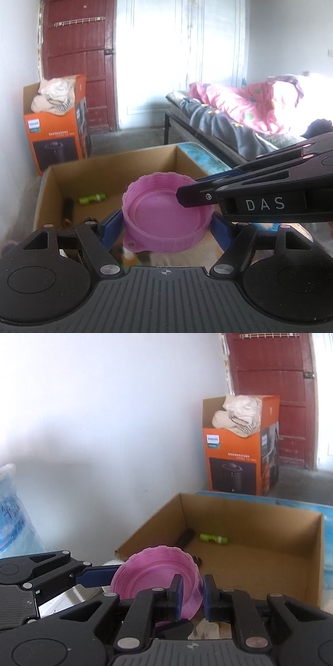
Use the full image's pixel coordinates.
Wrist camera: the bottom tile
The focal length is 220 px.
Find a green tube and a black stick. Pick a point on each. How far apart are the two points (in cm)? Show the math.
Green tube: pixel (213, 539), depth ≈ 47.4 cm
Black stick: pixel (184, 539), depth ≈ 48.3 cm
Difference across the image ≈ 6.4 cm
Depth difference = 48.3 - 47.4 = 0.9 cm
Straight-line distance = sqrt(difference across the image^2 + depth difference^2) = sqrt(6.4^2 + 0.9^2) = 6.5 cm
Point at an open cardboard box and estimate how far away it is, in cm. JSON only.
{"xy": [253, 515], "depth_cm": 40.9}
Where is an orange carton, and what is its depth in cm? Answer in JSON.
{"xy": [235, 465], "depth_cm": 137.6}
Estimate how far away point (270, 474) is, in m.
1.47
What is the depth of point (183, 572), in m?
0.15
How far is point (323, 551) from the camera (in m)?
0.27
